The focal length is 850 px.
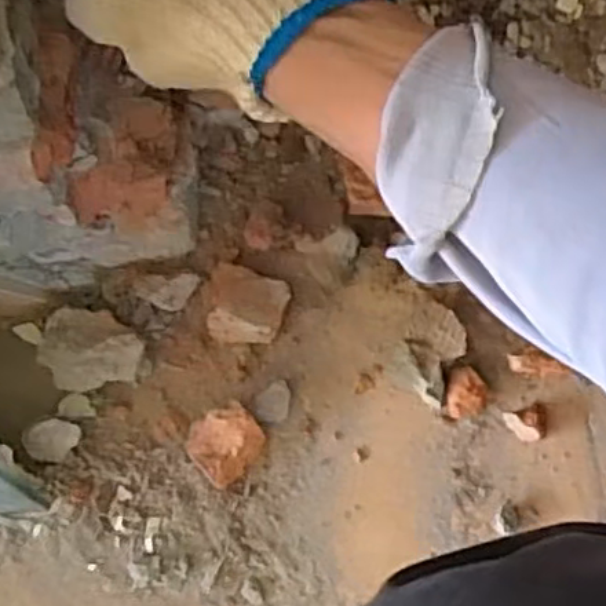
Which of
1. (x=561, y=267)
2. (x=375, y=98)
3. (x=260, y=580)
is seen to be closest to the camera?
(x=561, y=267)

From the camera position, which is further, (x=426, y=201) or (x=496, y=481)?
(x=496, y=481)

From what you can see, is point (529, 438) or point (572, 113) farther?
point (529, 438)

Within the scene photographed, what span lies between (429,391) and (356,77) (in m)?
0.253

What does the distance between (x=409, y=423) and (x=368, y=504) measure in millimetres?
55

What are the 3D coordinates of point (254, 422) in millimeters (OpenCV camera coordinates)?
(-29, 70, 497)

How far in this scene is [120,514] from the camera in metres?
0.500

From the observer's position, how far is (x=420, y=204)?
10.96 inches

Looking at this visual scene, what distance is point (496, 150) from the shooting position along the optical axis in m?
0.263

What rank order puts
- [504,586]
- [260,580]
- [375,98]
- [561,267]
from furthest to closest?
[260,580] > [375,98] > [561,267] > [504,586]

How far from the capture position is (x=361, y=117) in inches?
11.24

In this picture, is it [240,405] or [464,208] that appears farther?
[240,405]

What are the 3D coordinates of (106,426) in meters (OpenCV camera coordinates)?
(-0.120, 0.076, 0.520)

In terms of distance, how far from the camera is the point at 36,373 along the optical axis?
533mm

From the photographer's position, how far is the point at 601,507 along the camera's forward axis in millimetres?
492

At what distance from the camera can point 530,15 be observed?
57.1cm

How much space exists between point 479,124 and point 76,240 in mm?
316

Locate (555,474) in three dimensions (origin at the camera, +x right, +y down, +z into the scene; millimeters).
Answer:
(150, 102, 500)

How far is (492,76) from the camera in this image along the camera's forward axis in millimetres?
272

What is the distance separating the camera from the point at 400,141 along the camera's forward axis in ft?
0.894

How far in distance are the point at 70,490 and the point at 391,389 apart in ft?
0.664

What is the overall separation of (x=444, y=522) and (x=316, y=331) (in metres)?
0.141

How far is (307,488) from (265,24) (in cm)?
29.9
